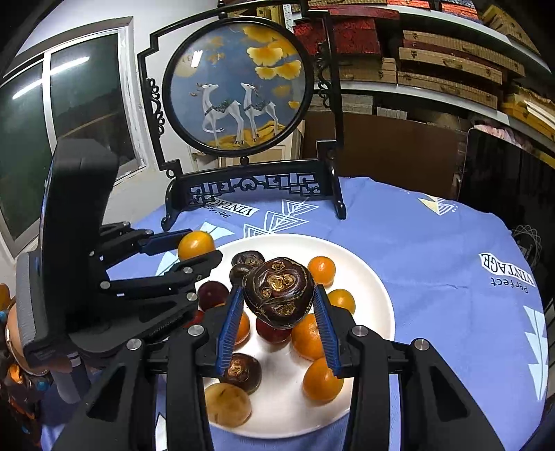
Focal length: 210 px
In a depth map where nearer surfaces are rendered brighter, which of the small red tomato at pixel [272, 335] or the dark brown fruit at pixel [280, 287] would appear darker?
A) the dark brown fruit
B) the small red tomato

B)

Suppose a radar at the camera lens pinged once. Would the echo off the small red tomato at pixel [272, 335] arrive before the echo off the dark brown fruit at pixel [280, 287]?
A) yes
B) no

B)

